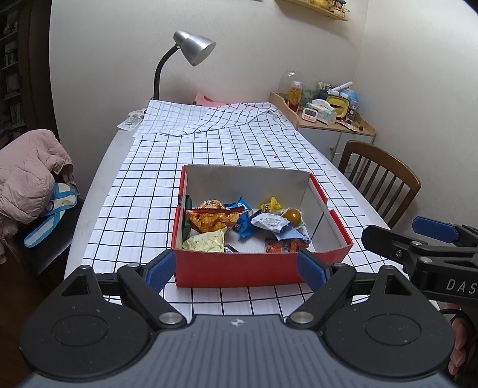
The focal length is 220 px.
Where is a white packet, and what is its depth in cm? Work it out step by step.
Position in the image: (269, 221)
Edges: (254, 217), (284, 226)
Apparent size = sqrt((284 - 254)^2 + (226 - 217)^2) = 31 px
Real size ≈ 6.1 cm
Depth = focal length * real size / apparent size = 220 * 6.1 / 31 = 43.3 cm
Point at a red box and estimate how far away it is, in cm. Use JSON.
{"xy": [296, 189], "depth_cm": 50.3}
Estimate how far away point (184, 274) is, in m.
0.318
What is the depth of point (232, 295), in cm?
34.8
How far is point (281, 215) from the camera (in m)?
0.494
